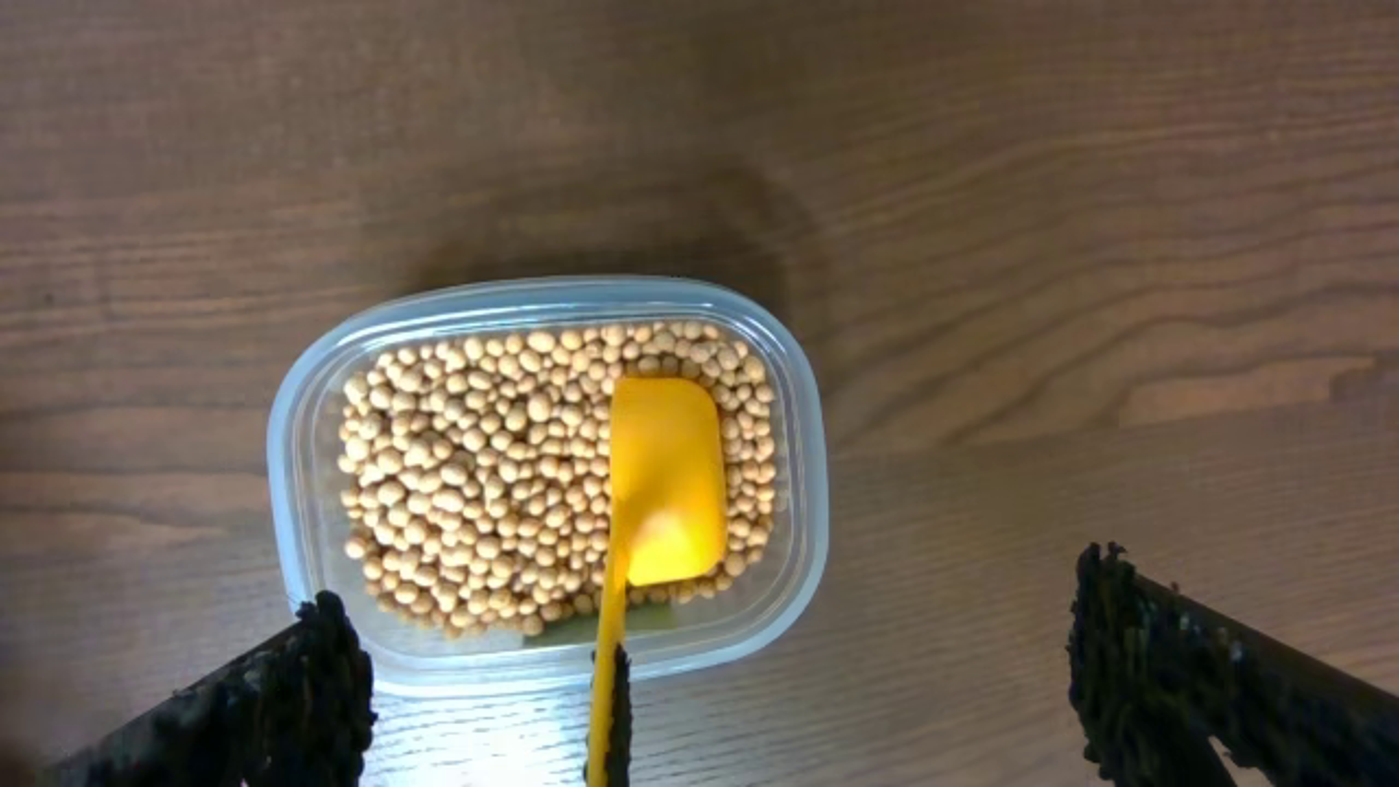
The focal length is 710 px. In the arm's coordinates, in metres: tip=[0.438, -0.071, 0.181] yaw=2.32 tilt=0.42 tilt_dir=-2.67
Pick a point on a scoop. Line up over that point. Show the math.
Scoop: at (667, 543)
Spot straight below the gripper: (645, 500)
Error right in the picture ≈ 0.007 m
Error up in the picture ≈ -0.012 m
Picture right, in the arm's axes = (cos(yaw), sin(yaw)) = (cos(2.32), sin(2.32)) = (-0.681, 0.732)
Picture up, in the arm's axes = (-sin(yaw), cos(yaw)) = (-0.732, -0.681)
Move = error right × picture right + error up × picture up = 0.007 × (-0.681, 0.732) + (-0.012) × (-0.732, -0.681) = (0.004, 0.013) m
New position = tip + move = (0.438, -0.071) + (0.004, 0.013) = (0.442, -0.058) m
Length of the move = √(0.004² + 0.013²) = 0.014 m
Lined up to begin with (within 0.02 m)? 0.014 < 0.02, so yes
